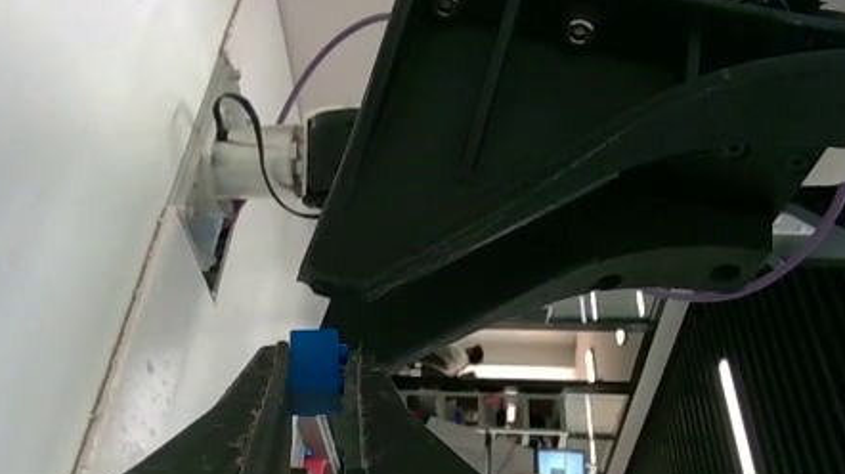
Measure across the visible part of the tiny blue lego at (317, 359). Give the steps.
Real size ≈ 1.6 cm
Edge pixels: (313, 414), (320, 329)
Size in the image = √((320 - 313)² + (414 - 329)²) = 85 px
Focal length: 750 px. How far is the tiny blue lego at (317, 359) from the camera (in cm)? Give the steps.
Distance = focal length · real size / size in the image = 750 · 1.6 / 85 = 14.1 cm
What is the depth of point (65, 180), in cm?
43.2
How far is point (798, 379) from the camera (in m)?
3.754
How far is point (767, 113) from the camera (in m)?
0.152
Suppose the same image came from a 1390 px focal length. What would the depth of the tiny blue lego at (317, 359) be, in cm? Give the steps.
Distance = focal length · real size / size in the image = 1390 · 1.6 / 85 = 26.2 cm
